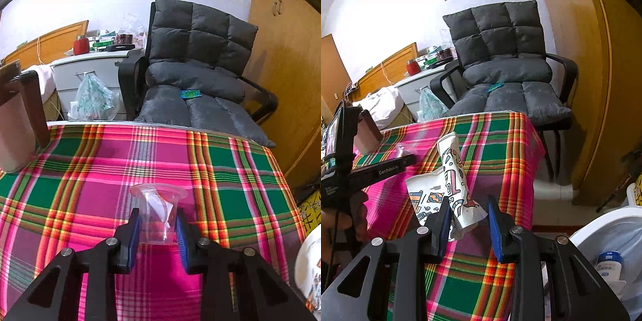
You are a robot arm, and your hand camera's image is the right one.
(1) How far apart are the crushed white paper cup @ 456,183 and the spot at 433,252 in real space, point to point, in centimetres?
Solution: approx 6.0 cm
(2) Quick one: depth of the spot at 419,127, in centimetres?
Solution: That's 34.6 cm.
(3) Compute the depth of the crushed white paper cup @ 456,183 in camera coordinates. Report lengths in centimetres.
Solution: It's about 11.4 cm away.
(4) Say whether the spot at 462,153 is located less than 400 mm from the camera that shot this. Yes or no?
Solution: yes
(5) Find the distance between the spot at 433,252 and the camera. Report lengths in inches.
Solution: It's about 2.4 in away.
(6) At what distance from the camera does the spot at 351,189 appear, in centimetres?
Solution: I'd estimate 11.5 cm.
